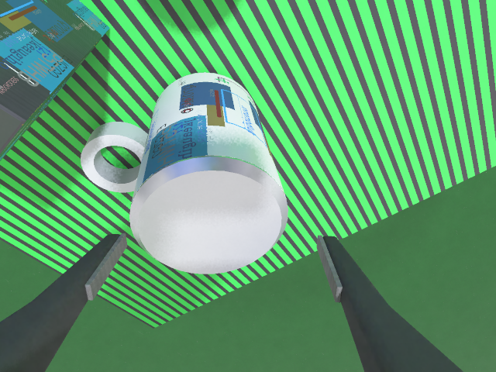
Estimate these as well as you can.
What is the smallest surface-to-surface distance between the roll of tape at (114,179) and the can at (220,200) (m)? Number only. 0.005
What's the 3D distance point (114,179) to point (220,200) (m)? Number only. 0.132
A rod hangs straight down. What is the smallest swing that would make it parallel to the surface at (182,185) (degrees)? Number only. 90
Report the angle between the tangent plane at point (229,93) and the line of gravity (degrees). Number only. 0
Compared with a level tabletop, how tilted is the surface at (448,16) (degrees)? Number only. 0
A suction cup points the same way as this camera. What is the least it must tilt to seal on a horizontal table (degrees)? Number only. 38
